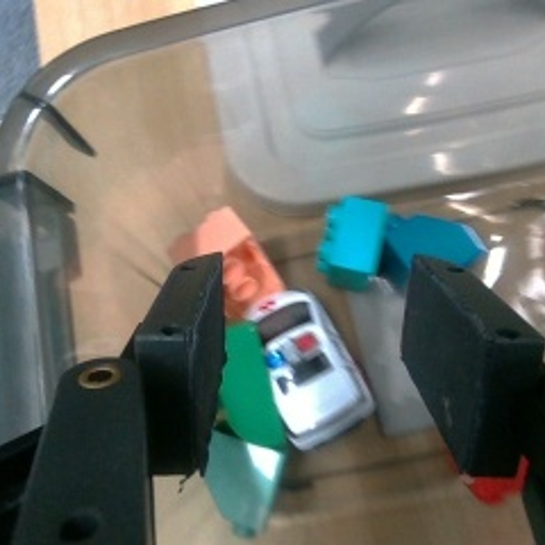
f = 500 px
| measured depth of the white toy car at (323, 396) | 18.0 centimetres |
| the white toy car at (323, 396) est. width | 3.2 centimetres |
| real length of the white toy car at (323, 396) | 6.0 centimetres |
